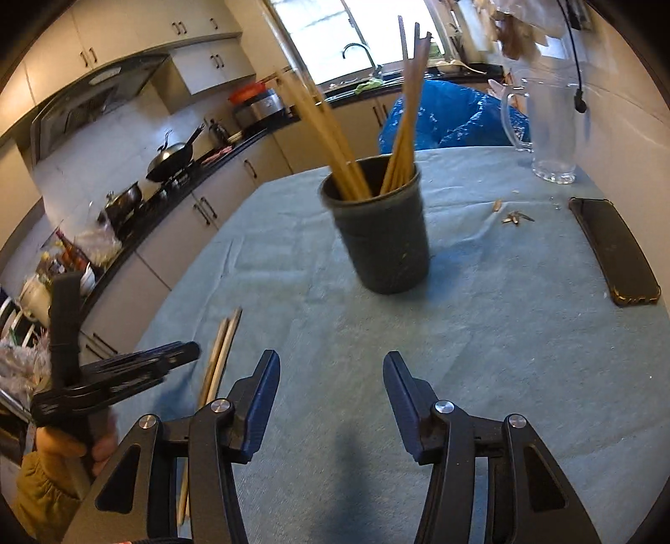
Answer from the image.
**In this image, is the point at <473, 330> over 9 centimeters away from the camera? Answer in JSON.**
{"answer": true}

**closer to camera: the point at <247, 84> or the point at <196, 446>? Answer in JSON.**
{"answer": "point at <196, 446>"}

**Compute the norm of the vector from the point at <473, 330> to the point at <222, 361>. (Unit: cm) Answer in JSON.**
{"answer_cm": 23.8}

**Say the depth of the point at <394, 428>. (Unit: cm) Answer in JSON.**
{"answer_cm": 15.1}

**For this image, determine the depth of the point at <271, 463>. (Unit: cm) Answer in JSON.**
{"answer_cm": 15.9}

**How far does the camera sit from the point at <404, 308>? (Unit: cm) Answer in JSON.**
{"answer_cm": 21.3}

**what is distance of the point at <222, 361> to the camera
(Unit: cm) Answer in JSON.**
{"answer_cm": 24.6}

